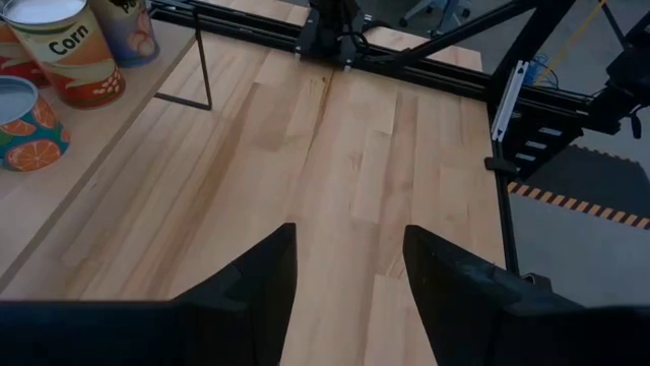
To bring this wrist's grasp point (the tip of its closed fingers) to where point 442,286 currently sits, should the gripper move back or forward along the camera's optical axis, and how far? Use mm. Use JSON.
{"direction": "back", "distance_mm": 29}

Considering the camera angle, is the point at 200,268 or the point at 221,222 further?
the point at 221,222

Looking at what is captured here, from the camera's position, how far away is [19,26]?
0.914ft

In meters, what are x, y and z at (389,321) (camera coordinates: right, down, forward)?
(0.081, 0.177, 0.427)

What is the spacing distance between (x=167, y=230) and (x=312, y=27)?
20.49 inches

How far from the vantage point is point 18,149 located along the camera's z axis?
28.6 cm

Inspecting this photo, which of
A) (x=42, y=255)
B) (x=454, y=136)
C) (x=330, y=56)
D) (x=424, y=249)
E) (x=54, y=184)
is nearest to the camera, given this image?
(x=424, y=249)

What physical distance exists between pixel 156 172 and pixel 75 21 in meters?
0.24

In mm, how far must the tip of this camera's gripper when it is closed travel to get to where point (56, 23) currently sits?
341

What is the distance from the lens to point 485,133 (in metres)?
0.66

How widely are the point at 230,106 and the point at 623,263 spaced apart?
2.03 metres

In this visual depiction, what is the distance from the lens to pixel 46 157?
1.008ft

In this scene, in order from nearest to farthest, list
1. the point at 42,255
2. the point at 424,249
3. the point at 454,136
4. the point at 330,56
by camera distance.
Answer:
the point at 424,249 < the point at 42,255 < the point at 454,136 < the point at 330,56

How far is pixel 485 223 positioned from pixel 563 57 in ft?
9.05

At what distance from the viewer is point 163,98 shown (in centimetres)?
58.3

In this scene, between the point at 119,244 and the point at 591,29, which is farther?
the point at 591,29

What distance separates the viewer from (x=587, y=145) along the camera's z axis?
207.1cm

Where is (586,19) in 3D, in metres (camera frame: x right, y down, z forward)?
(2.233, -1.428, 2.800)

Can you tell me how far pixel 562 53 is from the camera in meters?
2.52

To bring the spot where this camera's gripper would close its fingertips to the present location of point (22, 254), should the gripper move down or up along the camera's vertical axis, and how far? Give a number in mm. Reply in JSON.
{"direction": "down", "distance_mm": 38}

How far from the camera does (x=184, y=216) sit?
0.47 meters

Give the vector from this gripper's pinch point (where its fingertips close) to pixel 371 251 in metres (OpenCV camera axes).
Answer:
(0.054, 0.076, 0.369)

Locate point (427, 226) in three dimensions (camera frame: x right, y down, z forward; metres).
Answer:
(0.157, 0.063, 0.516)

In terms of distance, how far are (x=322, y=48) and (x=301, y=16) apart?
0.15 m

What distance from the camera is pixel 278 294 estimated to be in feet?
0.26

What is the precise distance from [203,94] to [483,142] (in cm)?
54.3

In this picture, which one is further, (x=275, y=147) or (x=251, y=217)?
(x=275, y=147)
